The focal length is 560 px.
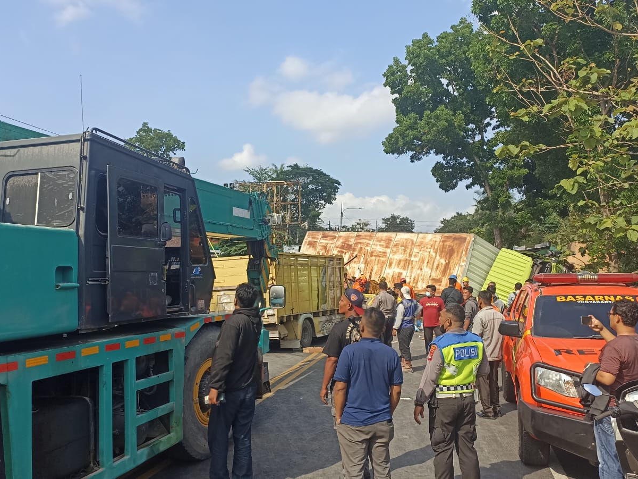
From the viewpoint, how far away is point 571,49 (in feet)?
65.1

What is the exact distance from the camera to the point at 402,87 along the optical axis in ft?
113

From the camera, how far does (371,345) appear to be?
435cm

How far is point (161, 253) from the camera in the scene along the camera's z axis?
539 cm

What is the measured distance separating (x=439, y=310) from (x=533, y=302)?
4.62 metres

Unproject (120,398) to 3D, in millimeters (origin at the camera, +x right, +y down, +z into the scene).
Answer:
(-1759, 1406, 4909)

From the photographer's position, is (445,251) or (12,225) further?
(445,251)

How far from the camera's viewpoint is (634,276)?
7.12 metres

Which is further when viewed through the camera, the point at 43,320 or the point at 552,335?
the point at 552,335

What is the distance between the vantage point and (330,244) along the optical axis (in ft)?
83.4

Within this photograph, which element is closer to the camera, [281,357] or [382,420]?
[382,420]

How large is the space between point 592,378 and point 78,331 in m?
4.14

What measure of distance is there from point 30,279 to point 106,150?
1460 millimetres

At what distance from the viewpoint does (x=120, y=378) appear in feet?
16.0

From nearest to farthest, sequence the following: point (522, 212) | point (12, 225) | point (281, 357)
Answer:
point (12, 225)
point (281, 357)
point (522, 212)

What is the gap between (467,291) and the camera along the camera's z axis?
12109mm

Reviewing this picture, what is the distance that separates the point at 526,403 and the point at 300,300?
379 inches

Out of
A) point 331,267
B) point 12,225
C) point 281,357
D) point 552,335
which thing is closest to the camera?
point 12,225

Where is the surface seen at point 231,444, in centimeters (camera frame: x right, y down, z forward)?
(-107, 249, 677)

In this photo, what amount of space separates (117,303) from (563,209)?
90.9 ft

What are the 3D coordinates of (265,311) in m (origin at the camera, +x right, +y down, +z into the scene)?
(-1.29, 1.73, 13.45)

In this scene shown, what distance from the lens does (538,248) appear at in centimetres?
1884

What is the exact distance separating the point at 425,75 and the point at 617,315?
30.6 m
